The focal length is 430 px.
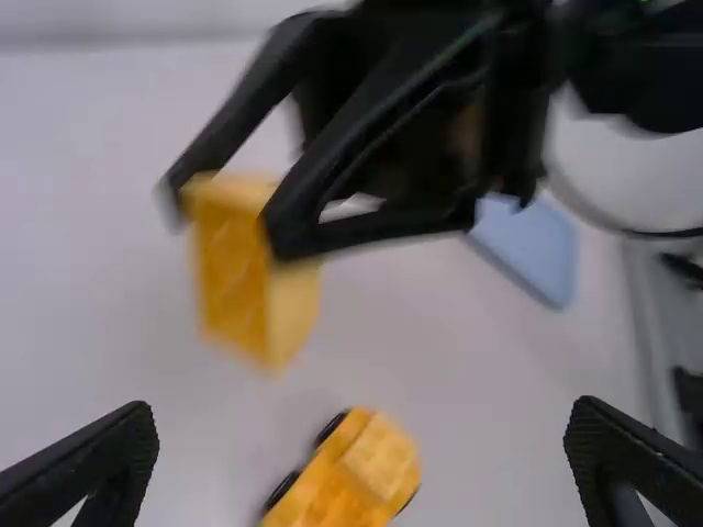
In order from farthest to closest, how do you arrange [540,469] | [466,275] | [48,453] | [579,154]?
1. [579,154]
2. [466,275]
3. [540,469]
4. [48,453]

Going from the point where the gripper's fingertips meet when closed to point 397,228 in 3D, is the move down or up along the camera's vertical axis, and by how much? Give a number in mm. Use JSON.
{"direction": "up", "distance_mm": 46}

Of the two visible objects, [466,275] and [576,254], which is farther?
[576,254]

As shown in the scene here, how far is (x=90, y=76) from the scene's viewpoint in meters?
0.36

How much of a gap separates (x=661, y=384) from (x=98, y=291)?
56.9cm

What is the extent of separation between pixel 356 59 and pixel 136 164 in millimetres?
240

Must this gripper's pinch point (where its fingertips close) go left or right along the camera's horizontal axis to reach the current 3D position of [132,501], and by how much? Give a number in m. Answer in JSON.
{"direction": "left", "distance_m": 0.046}

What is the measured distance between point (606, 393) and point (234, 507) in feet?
1.30

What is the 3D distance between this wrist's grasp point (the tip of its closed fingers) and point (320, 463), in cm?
14.0

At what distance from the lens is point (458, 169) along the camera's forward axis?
5.42 inches

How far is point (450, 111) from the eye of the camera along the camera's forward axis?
12.8cm

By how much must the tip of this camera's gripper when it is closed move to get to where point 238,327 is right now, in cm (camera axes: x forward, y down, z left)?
(3.0, -1.7, 3.6)

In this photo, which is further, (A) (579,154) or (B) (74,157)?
(A) (579,154)

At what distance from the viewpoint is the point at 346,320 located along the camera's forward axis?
0.33 meters

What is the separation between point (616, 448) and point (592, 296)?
565mm

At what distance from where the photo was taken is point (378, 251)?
0.40m

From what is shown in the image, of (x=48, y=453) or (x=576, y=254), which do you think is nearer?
(x=48, y=453)

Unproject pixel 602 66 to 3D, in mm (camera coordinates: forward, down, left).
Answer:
(181, -86, -103)

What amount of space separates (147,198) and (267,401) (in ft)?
0.56

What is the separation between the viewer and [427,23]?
12.1cm

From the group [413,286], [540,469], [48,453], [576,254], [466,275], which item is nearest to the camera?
[48,453]

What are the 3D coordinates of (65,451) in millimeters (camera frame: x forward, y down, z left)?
(68, 30, 48)

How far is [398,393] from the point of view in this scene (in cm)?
30.9

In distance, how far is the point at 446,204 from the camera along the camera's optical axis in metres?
0.14

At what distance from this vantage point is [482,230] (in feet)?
1.70

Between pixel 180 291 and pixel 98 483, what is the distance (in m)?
0.21

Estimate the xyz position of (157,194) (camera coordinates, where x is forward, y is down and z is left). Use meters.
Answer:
(0.313, -0.053, 0.149)
